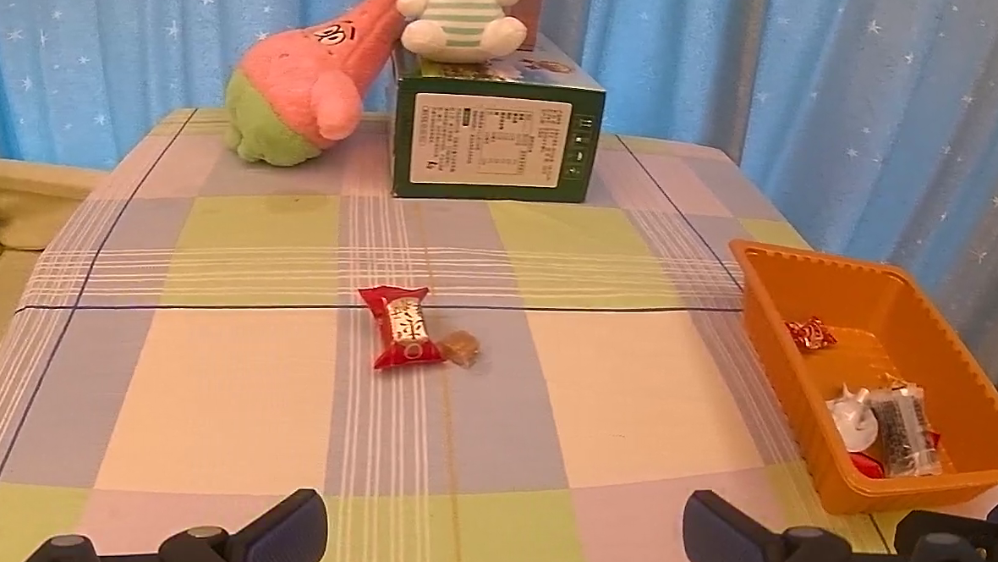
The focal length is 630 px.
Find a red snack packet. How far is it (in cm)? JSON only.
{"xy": [397, 311], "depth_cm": 43.6}
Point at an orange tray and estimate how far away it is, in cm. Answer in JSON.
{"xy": [891, 334], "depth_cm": 54.3}
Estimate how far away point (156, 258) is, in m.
0.49
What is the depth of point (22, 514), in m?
0.29
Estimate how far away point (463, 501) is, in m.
0.37
